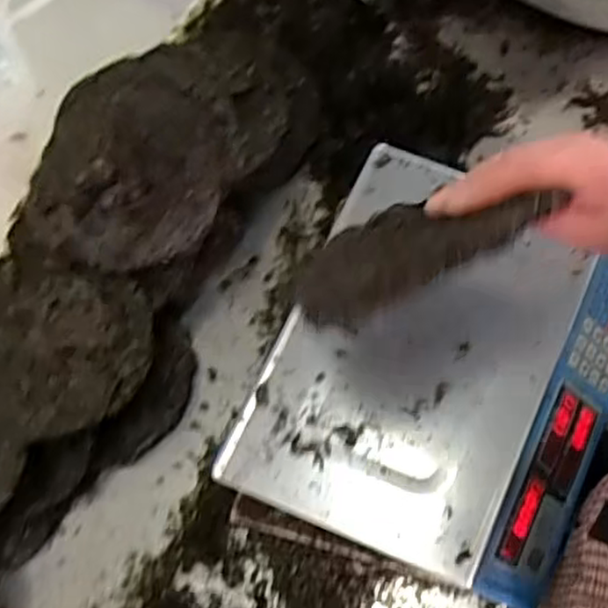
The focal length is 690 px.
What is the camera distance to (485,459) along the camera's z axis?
1.790 feet

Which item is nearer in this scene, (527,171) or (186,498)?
(527,171)

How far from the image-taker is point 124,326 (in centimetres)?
75.8

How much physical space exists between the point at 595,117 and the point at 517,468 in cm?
51.9

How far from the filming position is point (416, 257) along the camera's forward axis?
0.415m

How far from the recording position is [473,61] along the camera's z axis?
901 mm

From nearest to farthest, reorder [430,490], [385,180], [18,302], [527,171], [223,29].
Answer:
1. [527,171]
2. [430,490]
3. [385,180]
4. [18,302]
5. [223,29]

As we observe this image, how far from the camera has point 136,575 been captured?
2.467ft

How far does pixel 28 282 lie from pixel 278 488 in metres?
0.365

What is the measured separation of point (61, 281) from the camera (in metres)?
0.770

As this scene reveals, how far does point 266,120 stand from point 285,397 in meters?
0.382

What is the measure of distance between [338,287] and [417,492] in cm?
20.8

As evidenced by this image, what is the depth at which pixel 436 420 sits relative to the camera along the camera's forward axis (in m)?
0.562

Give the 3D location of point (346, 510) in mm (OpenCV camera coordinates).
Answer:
(37, 167, 548)

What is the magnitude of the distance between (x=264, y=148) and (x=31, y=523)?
1.566 ft

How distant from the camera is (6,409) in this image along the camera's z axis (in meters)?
0.730

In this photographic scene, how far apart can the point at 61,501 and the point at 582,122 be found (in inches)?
29.74

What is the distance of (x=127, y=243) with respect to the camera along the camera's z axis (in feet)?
2.548

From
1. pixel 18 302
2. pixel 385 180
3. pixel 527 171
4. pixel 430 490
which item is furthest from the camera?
pixel 18 302

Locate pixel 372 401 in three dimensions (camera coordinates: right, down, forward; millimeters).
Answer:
(61, 83, 577)

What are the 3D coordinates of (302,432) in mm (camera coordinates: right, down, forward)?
(2, 108, 576)

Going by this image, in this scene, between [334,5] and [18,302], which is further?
[334,5]

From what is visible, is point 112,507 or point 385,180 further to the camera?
point 112,507
